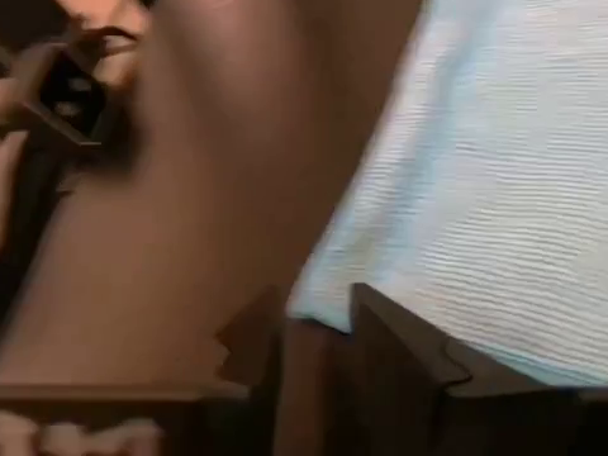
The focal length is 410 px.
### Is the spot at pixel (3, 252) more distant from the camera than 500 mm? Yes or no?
no

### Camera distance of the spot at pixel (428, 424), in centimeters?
approx. 6.3 cm

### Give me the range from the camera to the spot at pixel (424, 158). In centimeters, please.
approx. 14.8 cm

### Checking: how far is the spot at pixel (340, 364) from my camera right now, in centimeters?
approx. 12.4 cm

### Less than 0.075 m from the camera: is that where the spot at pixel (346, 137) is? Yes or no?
no

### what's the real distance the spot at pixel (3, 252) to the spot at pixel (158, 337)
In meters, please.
approx. 0.123 m

